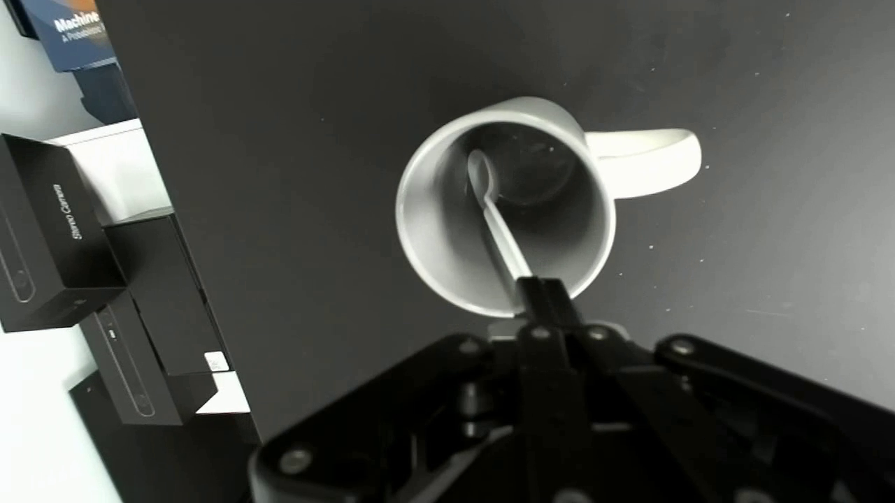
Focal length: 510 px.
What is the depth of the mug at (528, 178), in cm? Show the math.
Physical span ≈ 7.4 cm
Edges: (463, 116), (608, 255)
Span in pixels = sqrt((608 - 463)^2 + (255 - 116)^2) = 201 px
Depth = focal length * physical span / span in pixels = 510 * 7.4 / 201 = 18.8 cm
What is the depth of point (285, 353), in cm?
42.1
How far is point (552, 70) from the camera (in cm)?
29.2
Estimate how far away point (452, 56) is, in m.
0.301
